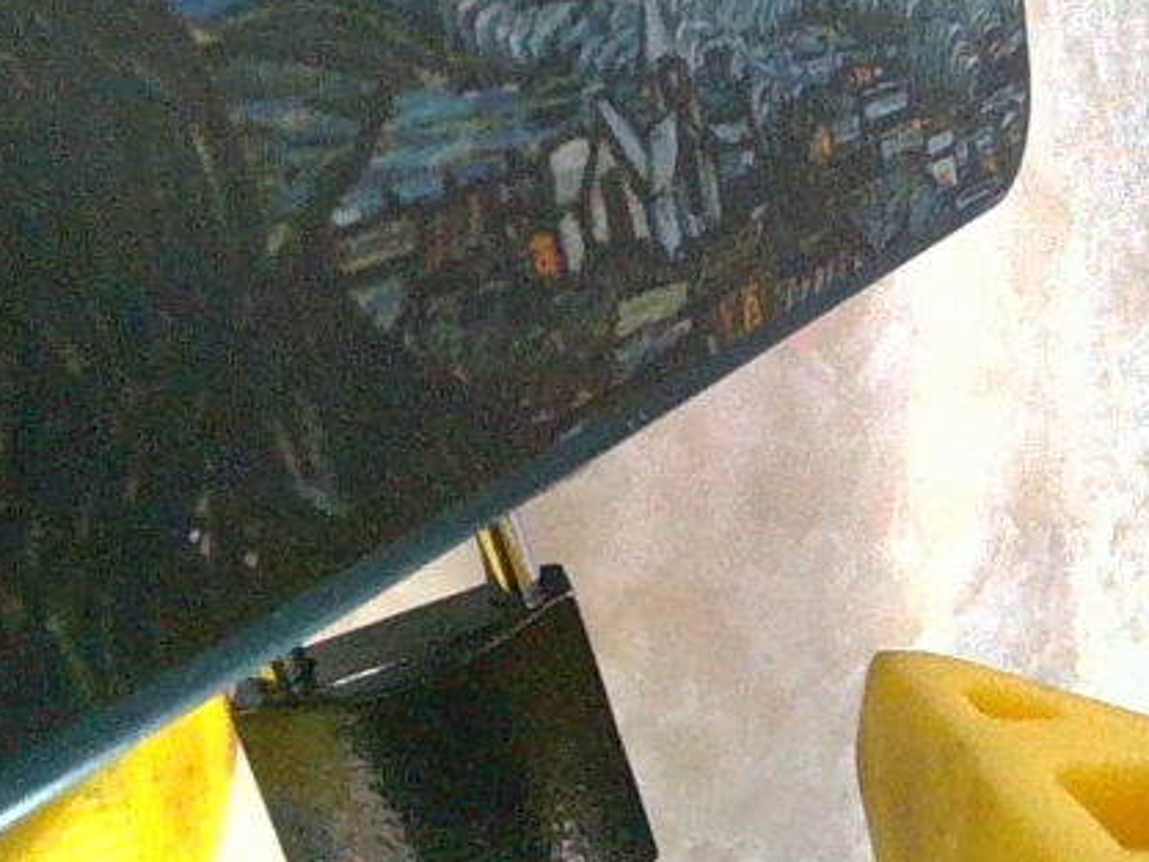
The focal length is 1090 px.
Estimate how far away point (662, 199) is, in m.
0.08
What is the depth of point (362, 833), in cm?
8.6
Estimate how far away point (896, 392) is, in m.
0.27
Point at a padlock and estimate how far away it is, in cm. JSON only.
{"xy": [436, 750], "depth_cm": 8.4}
